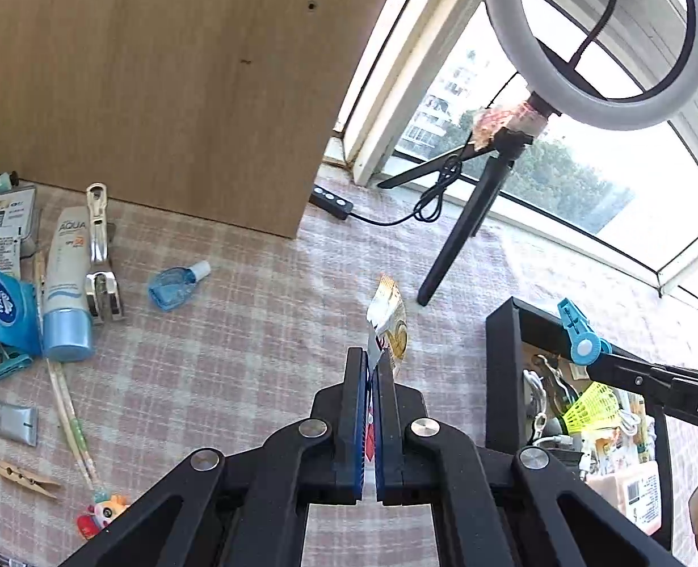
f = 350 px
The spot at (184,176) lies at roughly 11 inches from the camera.
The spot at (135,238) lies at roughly 10 inches from the camera.
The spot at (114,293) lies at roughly 8 inches from the camera.
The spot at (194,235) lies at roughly 11 inches from the camera.
